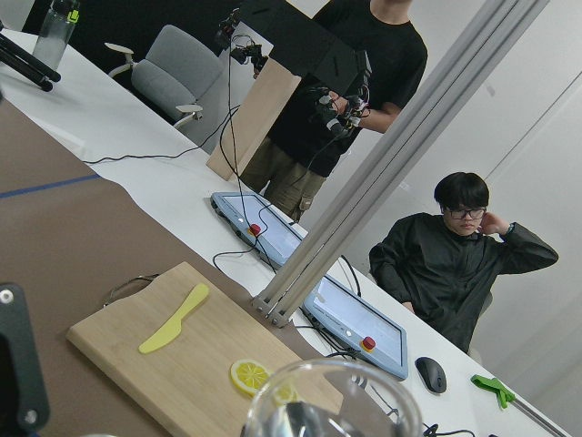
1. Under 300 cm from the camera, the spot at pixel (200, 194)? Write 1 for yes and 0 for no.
1
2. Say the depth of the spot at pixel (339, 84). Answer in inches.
approximately 47 in
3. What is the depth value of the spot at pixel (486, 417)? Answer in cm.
approximately 111 cm
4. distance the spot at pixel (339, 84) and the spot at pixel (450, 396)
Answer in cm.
approximately 89 cm
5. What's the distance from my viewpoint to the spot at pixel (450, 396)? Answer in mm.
approximately 1092 mm
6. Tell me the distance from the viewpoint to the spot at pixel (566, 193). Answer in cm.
approximately 230 cm
